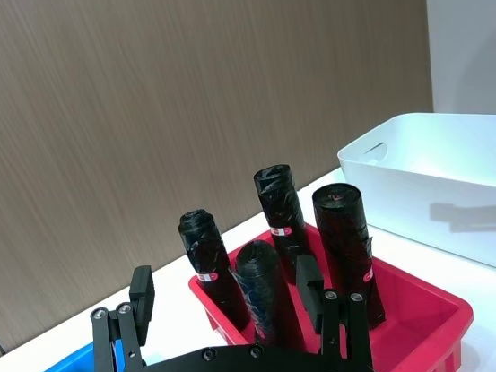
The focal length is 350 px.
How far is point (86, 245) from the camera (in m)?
0.55
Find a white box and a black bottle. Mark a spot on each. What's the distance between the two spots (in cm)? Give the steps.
White box: at (440, 192), depth ≈ 40.8 cm
Black bottle: at (202, 239), depth ≈ 38.7 cm
Difference in the image plane ≈ 28.2 cm
Depth difference = 40.8 - 38.7 = 2.1 cm
Straight-line distance = √(difference in the image plane² + depth difference²) = √(28.2² + 2.1²) = 28.3 cm
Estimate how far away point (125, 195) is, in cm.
56.0
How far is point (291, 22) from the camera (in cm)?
63.2
